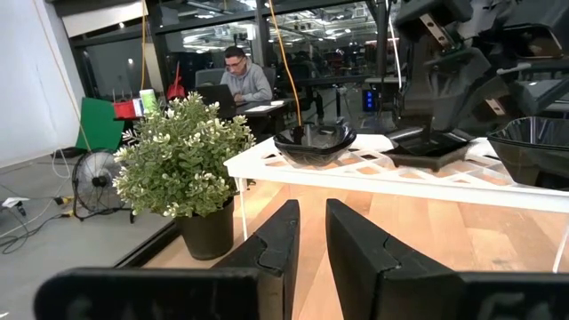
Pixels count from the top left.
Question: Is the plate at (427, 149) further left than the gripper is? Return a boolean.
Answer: False

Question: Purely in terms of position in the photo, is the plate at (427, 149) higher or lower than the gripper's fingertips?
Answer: The plate at (427, 149) is higher in the photo.

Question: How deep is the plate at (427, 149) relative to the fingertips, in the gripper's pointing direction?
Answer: Still 15.7 cm.

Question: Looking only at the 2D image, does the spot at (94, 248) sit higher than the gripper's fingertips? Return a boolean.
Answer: False.

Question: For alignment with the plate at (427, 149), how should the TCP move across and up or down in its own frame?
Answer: Move the gripper 11.8 cm right and 2.3 cm down.

